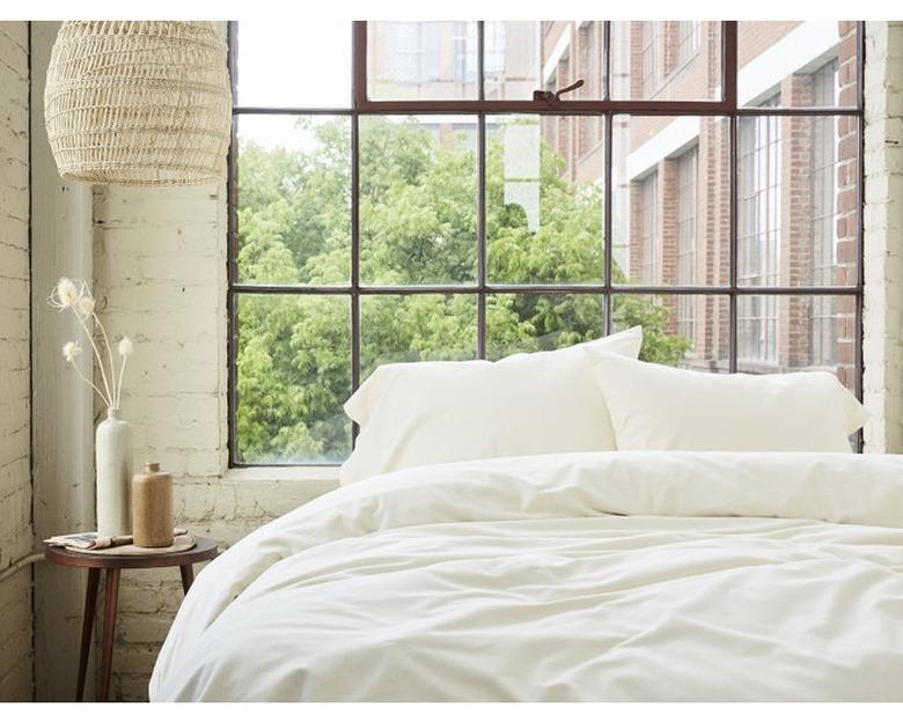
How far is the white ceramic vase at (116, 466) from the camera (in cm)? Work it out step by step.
Edge pixels: (113, 409), (113, 538)
True size: about 34.3 cm
Size in pixels = 538 - 409 = 129 px
Focal length: about 1140 px
Depth = focal length * true size / size in pixels = 1140 * 34.3 / 129 = 303.1 cm
